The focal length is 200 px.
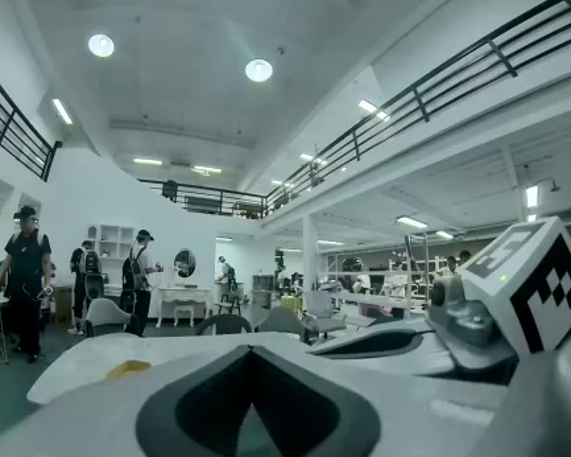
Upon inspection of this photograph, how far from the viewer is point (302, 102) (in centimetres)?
433.6

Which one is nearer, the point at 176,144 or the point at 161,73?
the point at 161,73

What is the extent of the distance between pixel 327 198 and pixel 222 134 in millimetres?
4492

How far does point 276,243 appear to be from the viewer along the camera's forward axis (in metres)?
6.60

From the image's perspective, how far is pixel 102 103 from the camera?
3.89m

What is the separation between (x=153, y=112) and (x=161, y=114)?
0.25m

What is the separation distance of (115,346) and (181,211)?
11.462 feet

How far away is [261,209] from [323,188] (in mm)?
2921

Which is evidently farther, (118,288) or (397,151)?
(118,288)

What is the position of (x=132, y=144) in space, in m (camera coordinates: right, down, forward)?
(-5.349, -3.208, 5.696)

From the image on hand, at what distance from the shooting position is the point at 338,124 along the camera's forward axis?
5.63 metres

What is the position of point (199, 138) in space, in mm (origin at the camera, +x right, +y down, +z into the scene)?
(-2741, -3084, 6004)

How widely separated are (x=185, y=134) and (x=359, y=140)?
5.29m

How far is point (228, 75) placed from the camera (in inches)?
161.01

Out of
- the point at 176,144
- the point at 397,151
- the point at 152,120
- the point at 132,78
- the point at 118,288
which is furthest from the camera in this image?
the point at 176,144

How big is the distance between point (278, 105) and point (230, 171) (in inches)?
147.27

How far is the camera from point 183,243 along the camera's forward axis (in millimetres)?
3589

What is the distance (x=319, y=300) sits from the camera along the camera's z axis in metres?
3.05

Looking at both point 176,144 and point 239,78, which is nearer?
point 239,78

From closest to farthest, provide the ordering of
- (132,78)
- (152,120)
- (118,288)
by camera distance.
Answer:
(118,288)
(132,78)
(152,120)

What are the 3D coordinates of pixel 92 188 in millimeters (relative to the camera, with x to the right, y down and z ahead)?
(-3614, -884, 2748)

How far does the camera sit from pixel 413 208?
12.310 feet

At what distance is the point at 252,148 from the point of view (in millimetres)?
6838
